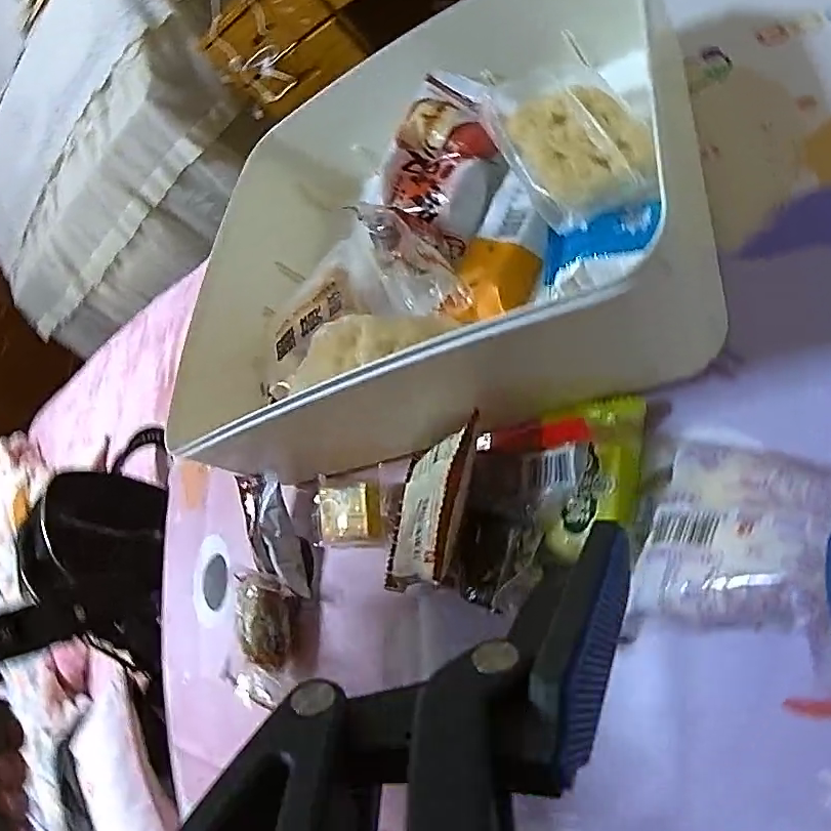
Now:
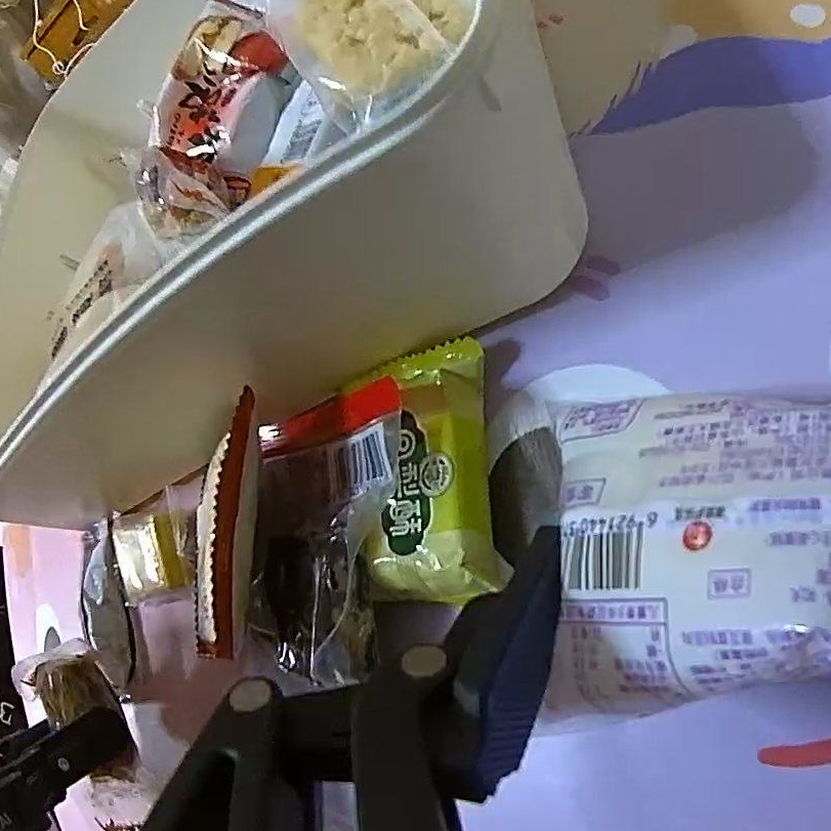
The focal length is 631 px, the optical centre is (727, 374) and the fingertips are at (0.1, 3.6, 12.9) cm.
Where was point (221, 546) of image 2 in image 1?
[443, 511]
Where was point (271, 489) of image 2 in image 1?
[474, 477]
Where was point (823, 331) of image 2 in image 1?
out of view
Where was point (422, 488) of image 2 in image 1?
[593, 492]
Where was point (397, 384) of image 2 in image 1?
[585, 422]
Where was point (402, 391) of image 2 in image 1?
[588, 428]
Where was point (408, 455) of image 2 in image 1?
[587, 469]
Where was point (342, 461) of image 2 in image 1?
[535, 467]
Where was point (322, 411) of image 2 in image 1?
[523, 431]
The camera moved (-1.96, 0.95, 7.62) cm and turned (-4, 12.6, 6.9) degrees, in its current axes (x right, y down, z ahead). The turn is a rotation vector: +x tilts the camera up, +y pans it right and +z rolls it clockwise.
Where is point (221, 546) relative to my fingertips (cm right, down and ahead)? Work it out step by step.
Same point in image 1: (443, 511)
Lens distortion: too large to triangulate
Estimated depth ≈ 11.2 cm
Right of the camera ≈ -12.3 cm
Down from the camera ≈ 4.2 cm
From the fingertips = (right, down, depth) - fingertips = (-12.3, 4.2, 11.2) - (0.1, 3.6, 12.9) = (-12.4, 0.6, -1.7) cm
Between the fingers? no
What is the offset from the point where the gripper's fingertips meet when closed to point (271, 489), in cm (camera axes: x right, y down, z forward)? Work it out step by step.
Same point in image 1: (474, 477)
Lens distortion: too large to triangulate
Estimated depth ≈ 15.1 cm
Right of the camera ≈ -13.8 cm
Down from the camera ≈ 3.5 cm
From the fingertips = (right, down, depth) - fingertips = (-13.8, 3.5, 15.1) - (0.1, 3.6, 12.9) = (-13.9, -0.1, 2.2) cm
Between the fingers? no
